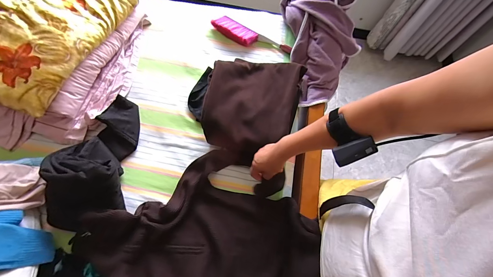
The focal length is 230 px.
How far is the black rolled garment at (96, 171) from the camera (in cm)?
65.3
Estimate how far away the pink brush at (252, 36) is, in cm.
88.7
